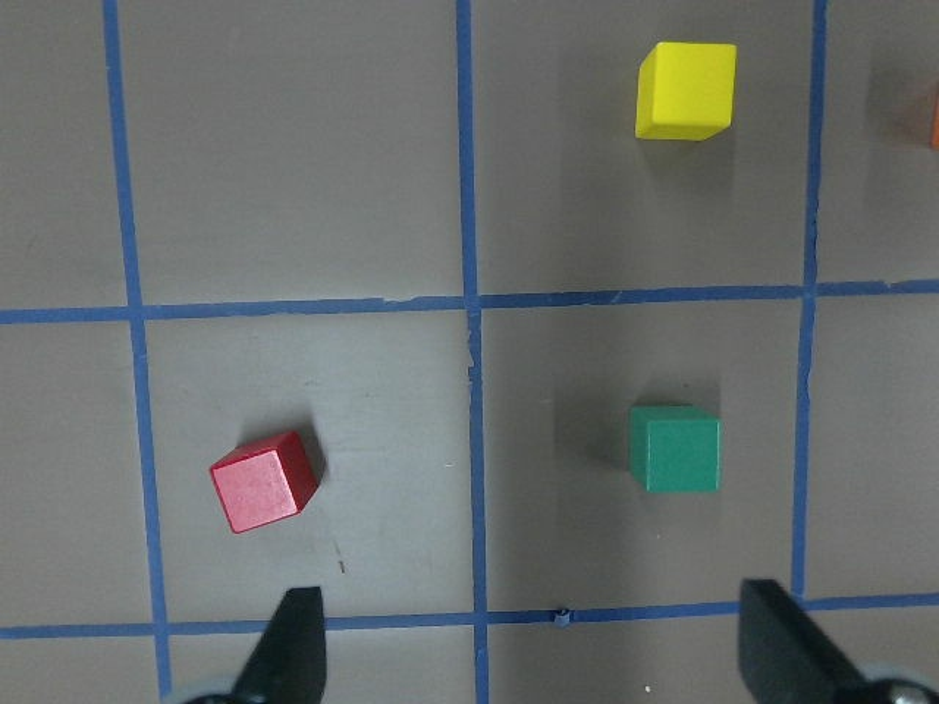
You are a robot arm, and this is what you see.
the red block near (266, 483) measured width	0.065 m
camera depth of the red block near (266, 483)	0.443 m
